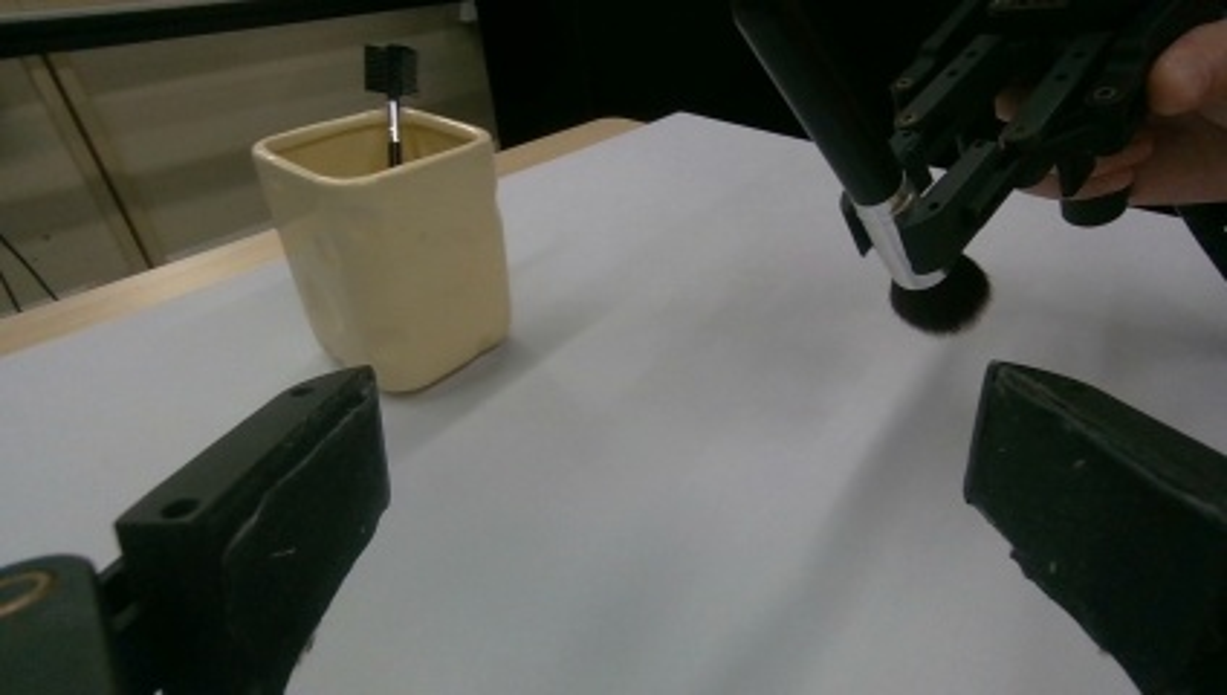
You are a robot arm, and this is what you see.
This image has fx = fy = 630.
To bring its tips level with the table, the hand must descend 12.2 cm.
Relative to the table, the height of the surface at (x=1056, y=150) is 13.1 cm.
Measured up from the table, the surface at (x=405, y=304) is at 5.3 cm.
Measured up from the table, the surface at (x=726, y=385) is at 0.0 cm.
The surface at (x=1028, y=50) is 15.0 cm above the table.
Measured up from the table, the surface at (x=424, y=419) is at 0.0 cm.
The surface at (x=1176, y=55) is 15.6 cm above the table.
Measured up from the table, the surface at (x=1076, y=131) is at 13.7 cm.
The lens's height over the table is 19.5 cm.
